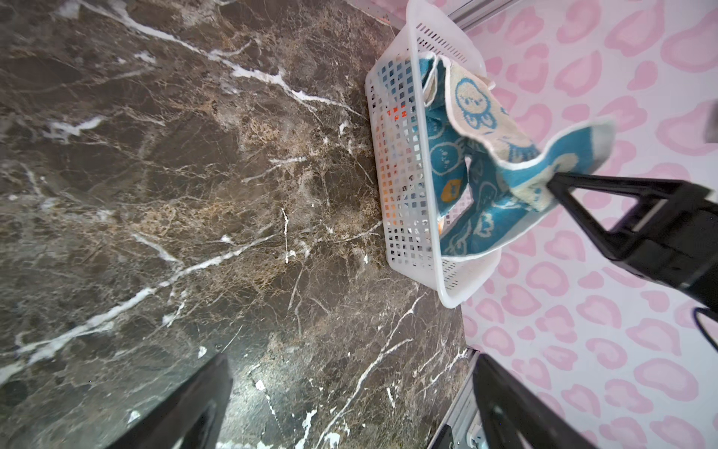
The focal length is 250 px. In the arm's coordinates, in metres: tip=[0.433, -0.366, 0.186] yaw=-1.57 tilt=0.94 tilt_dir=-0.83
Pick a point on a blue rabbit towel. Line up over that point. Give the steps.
Blue rabbit towel: at (475, 134)
Going straight down, the gripper lands at: (201, 305)
Error right in the image: about 0.210 m
Error up in the image: about 0.159 m
Image right, in the arm's axes = (cos(yaw), sin(yaw)) = (cos(-1.57), sin(-1.57)) = (0.001, -1.000)
Image up, in the arm's axes = (-sin(yaw), cos(yaw)) = (1.000, 0.001)
Move = error right * image right + error up * image up = 0.210 * (0.001, -1.000) + 0.159 * (1.000, 0.001) = (0.159, -0.210) m
Goal = tip + move = (0.433, -0.366) + (0.159, -0.210) = (0.592, -0.576) m
Length of the move = sqrt(0.159^2 + (-0.210)^2) = 0.263 m
Lined up before the move (within 0.02 m)? 0.263 >= 0.02, so no
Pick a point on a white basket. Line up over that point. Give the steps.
White basket: at (395, 97)
Going straight down, the gripper lands at: (201, 305)
Error right in the image: about 0.187 m
Error up in the image: about 0.226 m
Image right, in the arm's axes = (cos(yaw), sin(yaw)) = (cos(-1.57), sin(-1.57)) = (0.001, -1.000)
Image up, in the arm's axes = (-sin(yaw), cos(yaw)) = (1.000, 0.001)
Move = error right * image right + error up * image up = 0.187 * (0.001, -1.000) + 0.226 * (1.000, 0.001) = (0.226, -0.187) m
Goal = tip + move = (0.433, -0.366) + (0.226, -0.187) = (0.659, -0.553) m
Length of the move = sqrt(0.226^2 + (-0.187)^2) = 0.293 m
Lined up before the move (within 0.02 m)? 0.293 >= 0.02, so no
